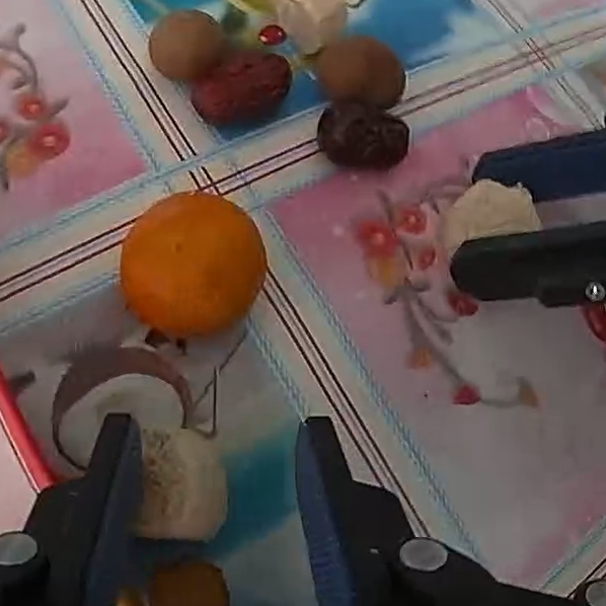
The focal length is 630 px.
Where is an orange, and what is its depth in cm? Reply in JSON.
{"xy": [196, 255], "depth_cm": 13.1}
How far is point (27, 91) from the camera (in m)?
0.169
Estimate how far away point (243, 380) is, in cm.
14.7
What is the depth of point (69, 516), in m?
0.083
